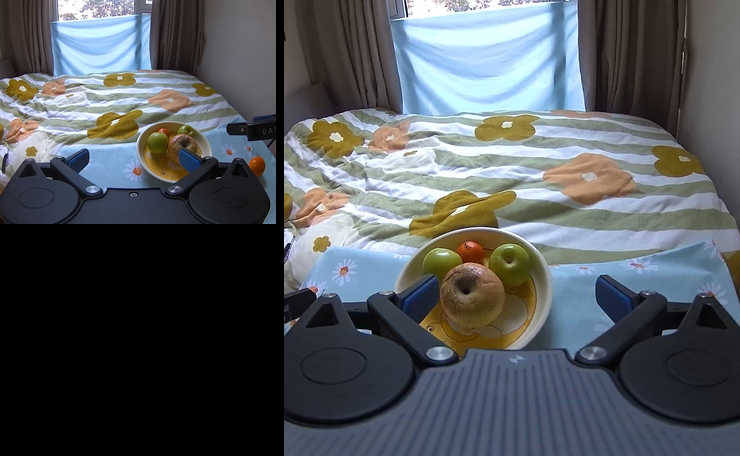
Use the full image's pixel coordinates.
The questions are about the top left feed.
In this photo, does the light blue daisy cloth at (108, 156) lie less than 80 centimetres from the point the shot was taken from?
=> Yes.
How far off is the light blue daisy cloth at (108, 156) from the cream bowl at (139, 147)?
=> About 8.5 centimetres.
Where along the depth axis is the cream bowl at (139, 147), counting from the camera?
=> About 32.8 centimetres.
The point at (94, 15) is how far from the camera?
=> About 115.1 centimetres.
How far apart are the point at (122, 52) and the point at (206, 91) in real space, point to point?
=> About 96.7 centimetres.
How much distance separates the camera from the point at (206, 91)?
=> About 99.0 centimetres.
